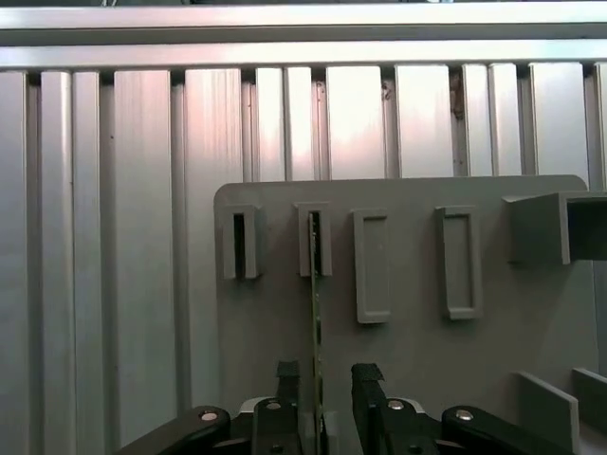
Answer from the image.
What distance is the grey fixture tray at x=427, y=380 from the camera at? Approx. 7.9 in.
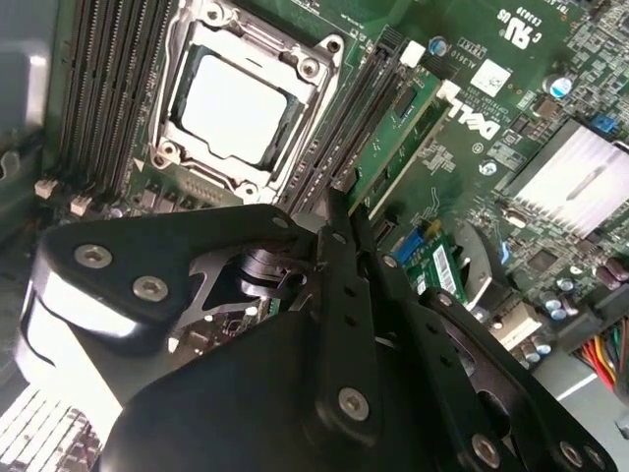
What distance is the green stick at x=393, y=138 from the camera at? Approx. 6.1 in.
